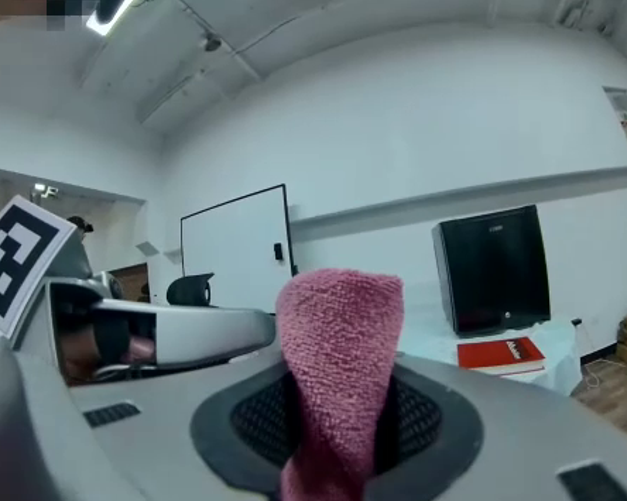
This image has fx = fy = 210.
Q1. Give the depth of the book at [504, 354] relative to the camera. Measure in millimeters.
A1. About 433 mm.

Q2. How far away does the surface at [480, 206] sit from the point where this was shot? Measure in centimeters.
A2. About 111.1 cm.

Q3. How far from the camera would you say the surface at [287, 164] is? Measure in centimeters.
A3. About 155.1 cm.

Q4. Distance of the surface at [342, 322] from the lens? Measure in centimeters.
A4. About 7.2 cm.

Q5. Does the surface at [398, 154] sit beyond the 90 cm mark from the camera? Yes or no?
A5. Yes.

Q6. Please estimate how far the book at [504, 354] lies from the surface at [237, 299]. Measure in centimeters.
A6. About 156.5 cm.

